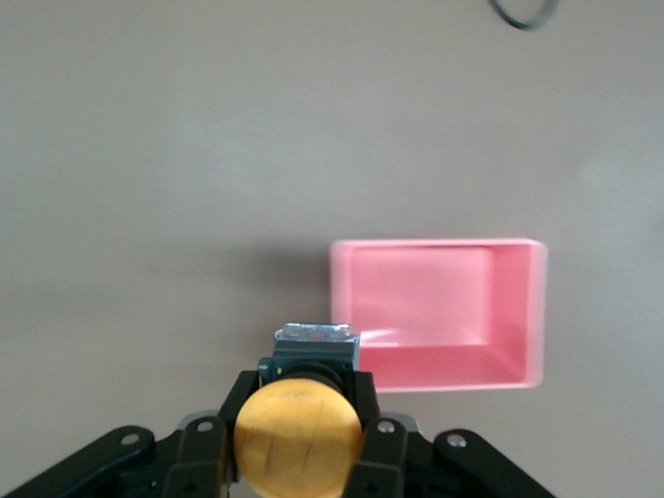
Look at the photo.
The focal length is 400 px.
Operator: Camera distance of the pink-red box at (441, 358), in mm? Roughly is fine. Tell me briefly.
Robot: About 340 mm from the camera.
Operator: For this image, is point (47, 322) less than 600 mm away from the camera? Reply YES or NO.
Robot: YES
Operator: What's the range from the camera to the yellow button at (297, 437), in mm? Roughly is fine. Answer in a sentence.
Robot: It's 116 mm away.
Operator: how far away is point (296, 310) from the camera in this shot
(Unit: mm) Roughly is fine. Tell me briefly.
Robot: Somewhere near 351 mm.
Operator: Point (432, 457): less than 80 mm from camera? Reply YES or NO.
Robot: NO
Operator: Depth to point (101, 189), please. (Unit: mm) Roughly is fine. Tell me briefly.
Robot: About 334 mm.
Operator: Taking 270 mm as the threshold, is point (103, 385) beyond it from the camera? Reply YES or NO.
Robot: YES
Operator: What is the depth value of point (368, 365), in mm? Roughly is fine. Answer in a sentence.
Robot: It's about 331 mm away.
